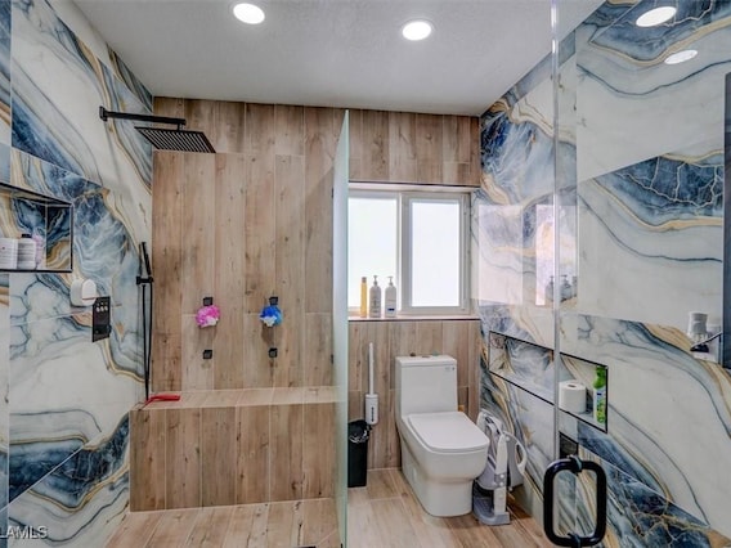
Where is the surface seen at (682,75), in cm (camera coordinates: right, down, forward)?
(97, -61, 115)

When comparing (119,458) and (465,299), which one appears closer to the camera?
(119,458)

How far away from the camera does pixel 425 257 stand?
2924 mm

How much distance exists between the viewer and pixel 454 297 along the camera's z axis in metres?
2.95

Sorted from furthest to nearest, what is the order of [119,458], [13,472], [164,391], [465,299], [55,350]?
1. [465,299]
2. [164,391]
3. [119,458]
4. [55,350]
5. [13,472]

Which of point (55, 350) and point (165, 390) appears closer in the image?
point (55, 350)

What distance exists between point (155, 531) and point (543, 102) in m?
3.13

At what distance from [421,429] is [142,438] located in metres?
1.64

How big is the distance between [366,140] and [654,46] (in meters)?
1.73

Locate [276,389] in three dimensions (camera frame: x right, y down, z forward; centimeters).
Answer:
(-60, 78, 258)

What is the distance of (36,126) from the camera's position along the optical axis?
143 centimetres

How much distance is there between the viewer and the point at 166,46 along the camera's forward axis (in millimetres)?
1960

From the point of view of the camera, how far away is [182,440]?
7.45ft

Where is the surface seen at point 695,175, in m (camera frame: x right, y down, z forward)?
(0.96, -0.29, 1.09)

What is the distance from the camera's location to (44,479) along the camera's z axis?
4.80 ft

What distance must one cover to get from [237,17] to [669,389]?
7.30ft

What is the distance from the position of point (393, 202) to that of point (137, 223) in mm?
1718

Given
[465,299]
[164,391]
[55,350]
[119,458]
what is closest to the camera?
[55,350]

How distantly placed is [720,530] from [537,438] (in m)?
1.08

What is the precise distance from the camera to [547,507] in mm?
1016

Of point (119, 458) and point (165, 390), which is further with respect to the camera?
point (165, 390)

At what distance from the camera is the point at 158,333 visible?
8.17ft

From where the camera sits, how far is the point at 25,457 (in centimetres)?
135
